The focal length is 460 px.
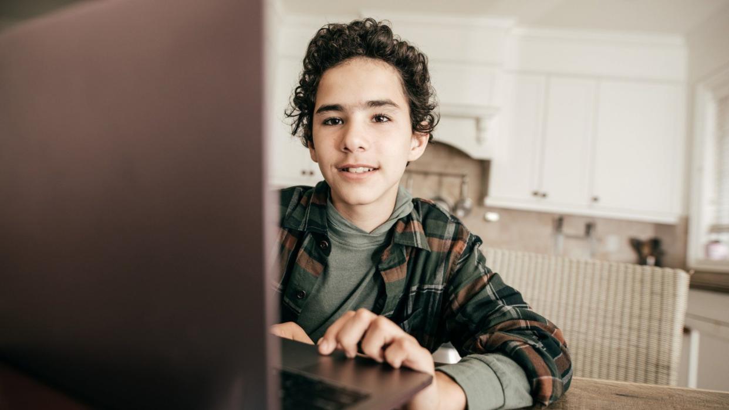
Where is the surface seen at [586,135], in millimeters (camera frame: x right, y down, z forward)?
(1632, -513, 3359)

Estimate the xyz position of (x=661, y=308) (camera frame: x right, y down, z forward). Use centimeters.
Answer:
(62, 22, 95)

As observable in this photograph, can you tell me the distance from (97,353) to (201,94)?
18 centimetres

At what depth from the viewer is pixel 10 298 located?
34cm

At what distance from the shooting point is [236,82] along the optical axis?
203 millimetres

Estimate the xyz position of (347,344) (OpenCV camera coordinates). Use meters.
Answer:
(-0.02, 0.14, 0.47)

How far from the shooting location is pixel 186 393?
252 mm

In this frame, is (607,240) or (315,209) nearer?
(315,209)

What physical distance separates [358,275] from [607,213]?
295 centimetres

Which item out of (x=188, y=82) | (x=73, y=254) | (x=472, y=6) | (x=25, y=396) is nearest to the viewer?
(x=188, y=82)

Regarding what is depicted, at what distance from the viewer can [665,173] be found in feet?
10.7

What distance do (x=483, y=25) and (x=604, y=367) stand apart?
9.34 feet

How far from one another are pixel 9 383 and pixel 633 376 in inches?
42.0

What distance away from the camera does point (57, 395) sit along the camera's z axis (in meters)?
0.34

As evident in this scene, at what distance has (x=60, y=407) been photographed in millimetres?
319

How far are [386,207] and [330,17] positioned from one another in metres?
2.93

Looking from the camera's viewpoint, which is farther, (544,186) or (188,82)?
(544,186)

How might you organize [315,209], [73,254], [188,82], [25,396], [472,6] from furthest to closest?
[472,6]
[315,209]
[25,396]
[73,254]
[188,82]

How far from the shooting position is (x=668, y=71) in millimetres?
3338

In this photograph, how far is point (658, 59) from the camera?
132 inches

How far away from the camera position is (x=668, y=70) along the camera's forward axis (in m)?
3.34

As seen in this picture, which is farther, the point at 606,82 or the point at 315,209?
the point at 606,82

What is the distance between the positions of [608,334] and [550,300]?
0.45ft
